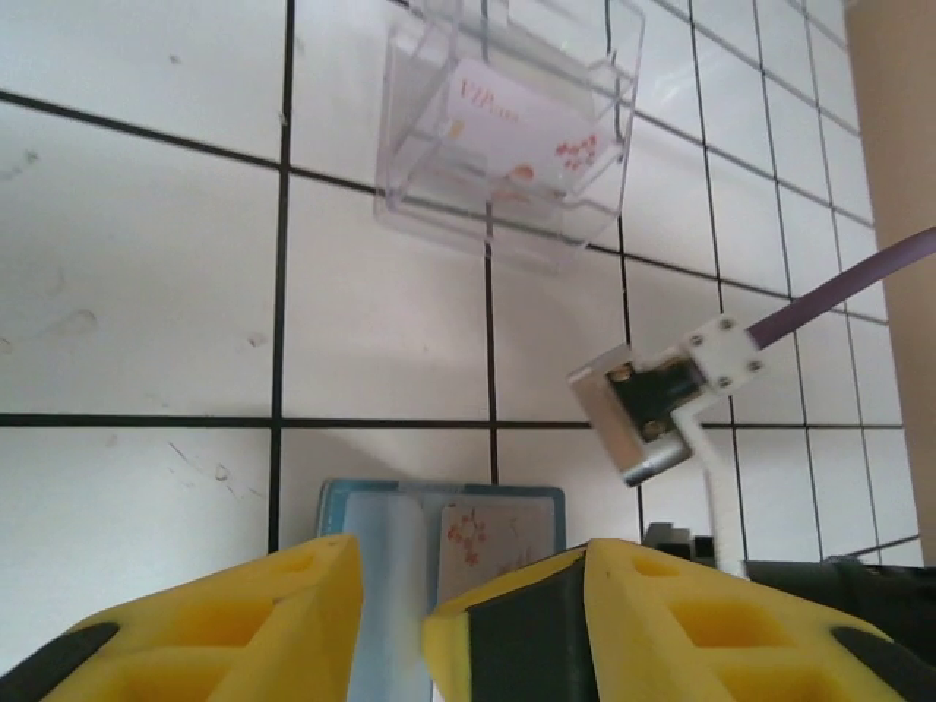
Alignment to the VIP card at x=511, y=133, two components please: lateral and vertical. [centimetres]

1.7 cm to the right, then 4.7 cm up

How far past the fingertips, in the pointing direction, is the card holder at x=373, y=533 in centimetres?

9.7 cm

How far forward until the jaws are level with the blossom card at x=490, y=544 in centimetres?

11.5 cm

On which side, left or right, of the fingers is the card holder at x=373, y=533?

left

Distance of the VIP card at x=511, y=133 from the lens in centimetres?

24.8 cm

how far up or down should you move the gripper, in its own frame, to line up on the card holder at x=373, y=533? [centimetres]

8.5 cm down

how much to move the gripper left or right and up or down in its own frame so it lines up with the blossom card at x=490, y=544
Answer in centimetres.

0.9 cm to the right, then 10.9 cm down

